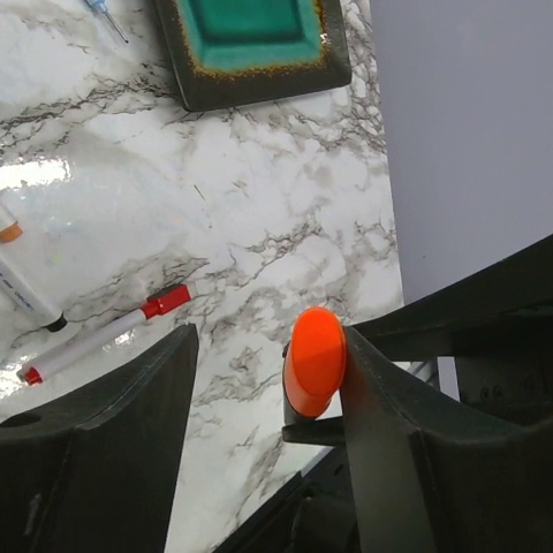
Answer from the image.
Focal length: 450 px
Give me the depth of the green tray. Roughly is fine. 13 inches
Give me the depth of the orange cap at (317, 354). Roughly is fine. 5 inches
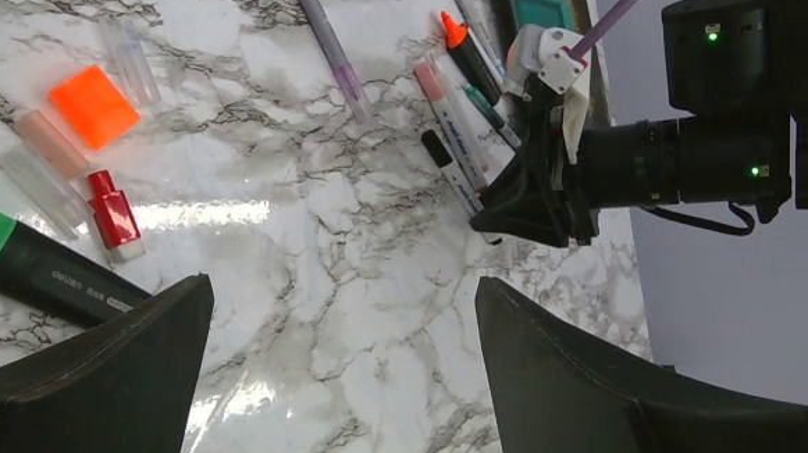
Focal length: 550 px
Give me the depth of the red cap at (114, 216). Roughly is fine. 9 inches
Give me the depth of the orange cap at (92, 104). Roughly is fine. 9 inches
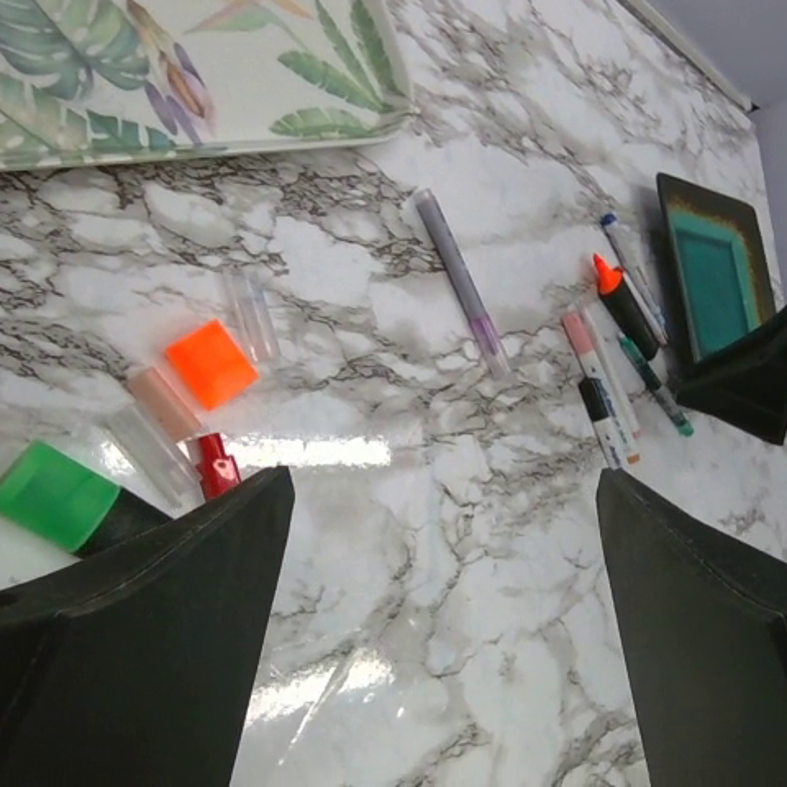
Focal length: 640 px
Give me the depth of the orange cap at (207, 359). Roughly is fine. 10 inches
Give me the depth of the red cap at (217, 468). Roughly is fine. 10 inches
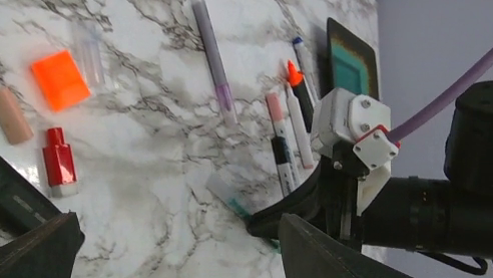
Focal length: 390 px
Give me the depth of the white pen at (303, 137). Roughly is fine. 19 inches
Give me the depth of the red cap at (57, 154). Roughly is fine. 9 inches
